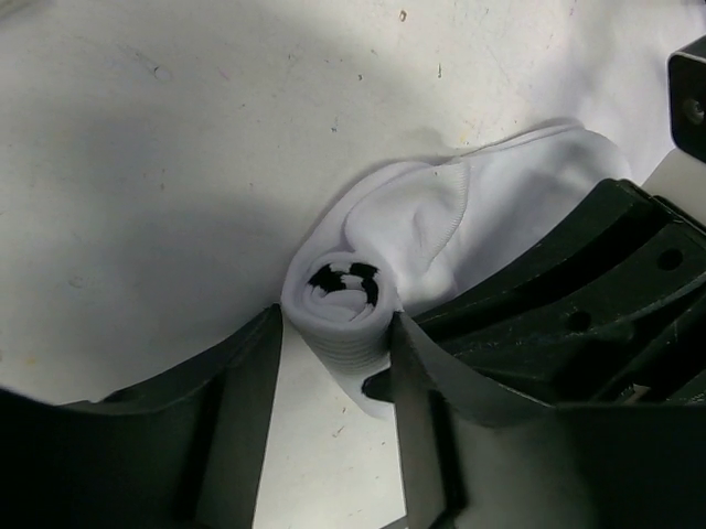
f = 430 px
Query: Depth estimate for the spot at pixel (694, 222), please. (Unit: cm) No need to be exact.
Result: 15 centimetres.
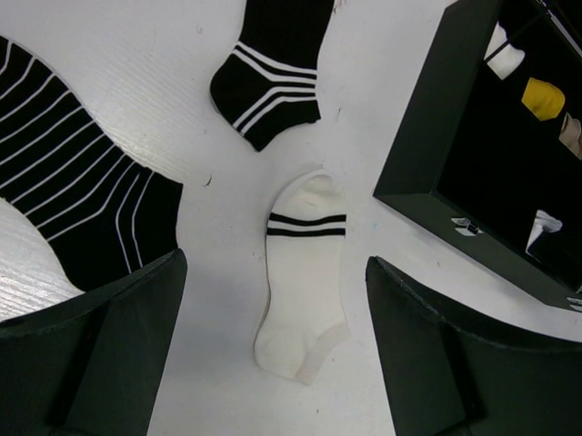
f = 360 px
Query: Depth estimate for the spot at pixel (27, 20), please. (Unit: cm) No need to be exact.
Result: 23 centimetres.
